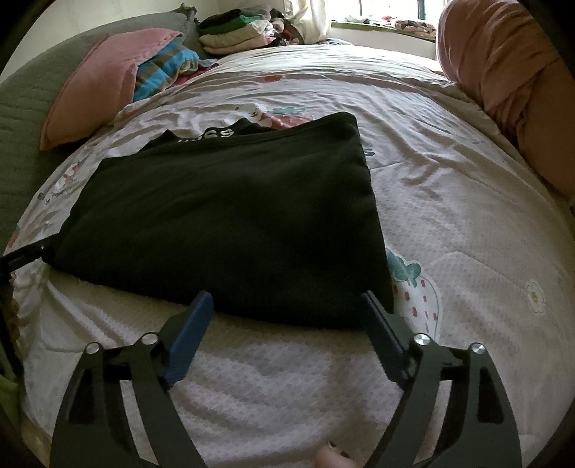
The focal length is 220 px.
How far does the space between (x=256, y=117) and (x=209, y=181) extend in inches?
7.31

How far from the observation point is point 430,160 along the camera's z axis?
20.3cm

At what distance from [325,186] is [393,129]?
180 mm

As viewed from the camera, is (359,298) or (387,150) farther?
(387,150)

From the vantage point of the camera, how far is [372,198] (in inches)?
5.89

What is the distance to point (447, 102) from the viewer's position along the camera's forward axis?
302mm

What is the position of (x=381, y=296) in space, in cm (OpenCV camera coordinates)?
(5.5, 3.4, 11.5)

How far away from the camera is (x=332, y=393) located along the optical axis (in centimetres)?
9.4

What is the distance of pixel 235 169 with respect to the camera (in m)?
0.197

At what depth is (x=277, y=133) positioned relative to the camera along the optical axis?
0.237m

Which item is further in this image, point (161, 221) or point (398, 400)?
point (161, 221)

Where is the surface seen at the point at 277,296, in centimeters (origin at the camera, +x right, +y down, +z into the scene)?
(-0.4, 3.4, 12.4)

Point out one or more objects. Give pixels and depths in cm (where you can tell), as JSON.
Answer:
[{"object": "pink pillow", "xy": [107, 79]}, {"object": "black garment", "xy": [234, 215], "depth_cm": 15.9}, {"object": "striped blue cloth", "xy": [165, 68], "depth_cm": 54.5}, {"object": "bed sheet", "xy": [467, 215], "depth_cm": 15.3}]

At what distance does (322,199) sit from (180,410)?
0.559 feet

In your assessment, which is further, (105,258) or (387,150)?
(387,150)

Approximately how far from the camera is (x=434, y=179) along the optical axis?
0.610ft

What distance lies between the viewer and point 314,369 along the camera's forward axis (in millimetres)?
104

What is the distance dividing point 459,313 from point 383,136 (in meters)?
0.225
